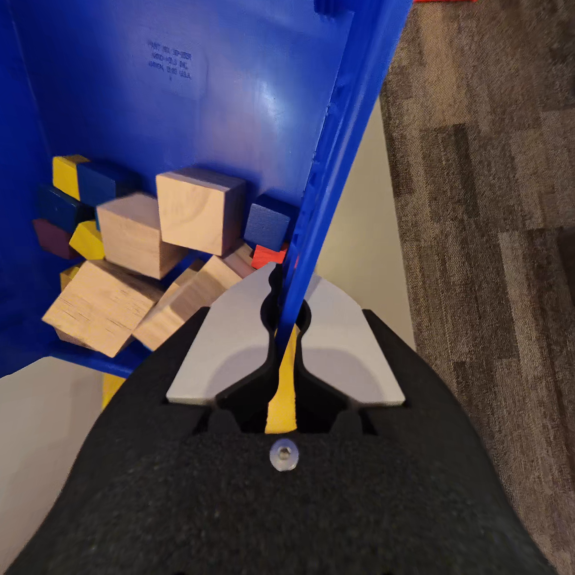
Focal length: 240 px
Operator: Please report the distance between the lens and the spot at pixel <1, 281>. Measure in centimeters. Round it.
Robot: 16 cm
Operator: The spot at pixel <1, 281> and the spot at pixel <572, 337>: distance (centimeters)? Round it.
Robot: 153 cm
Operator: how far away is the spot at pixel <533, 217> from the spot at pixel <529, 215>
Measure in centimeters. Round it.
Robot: 2 cm
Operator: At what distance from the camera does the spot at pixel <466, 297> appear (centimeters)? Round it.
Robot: 99 cm
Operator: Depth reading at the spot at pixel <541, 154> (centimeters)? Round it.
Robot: 101 cm
